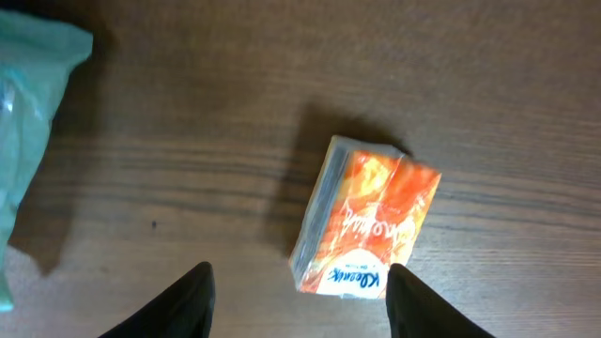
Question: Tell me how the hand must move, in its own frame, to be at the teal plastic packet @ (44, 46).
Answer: 3.6 inches to the left, 2.6 inches up, 1.8 inches forward.

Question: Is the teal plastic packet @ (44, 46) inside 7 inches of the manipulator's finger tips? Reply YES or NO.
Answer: YES.

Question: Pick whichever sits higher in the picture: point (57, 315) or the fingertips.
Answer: The fingertips.

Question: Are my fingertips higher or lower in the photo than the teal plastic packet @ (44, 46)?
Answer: Lower.

